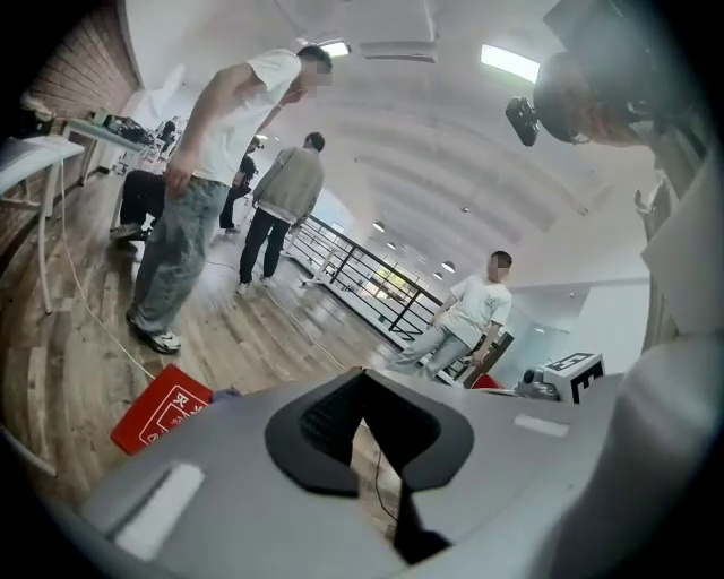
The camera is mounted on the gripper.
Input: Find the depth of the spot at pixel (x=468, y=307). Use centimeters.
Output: The depth is 139.6 centimeters.
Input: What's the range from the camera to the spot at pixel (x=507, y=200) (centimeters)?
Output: It's roughly 260.3 centimeters from the lens.
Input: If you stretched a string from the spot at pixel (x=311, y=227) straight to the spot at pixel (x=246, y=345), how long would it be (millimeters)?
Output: 3054 millimeters
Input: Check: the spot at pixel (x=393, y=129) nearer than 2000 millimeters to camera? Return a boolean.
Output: False
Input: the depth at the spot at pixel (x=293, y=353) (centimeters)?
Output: Its depth is about 125.4 centimeters.
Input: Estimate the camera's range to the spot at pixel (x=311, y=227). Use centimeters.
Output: Somewhere near 353.0 centimeters.
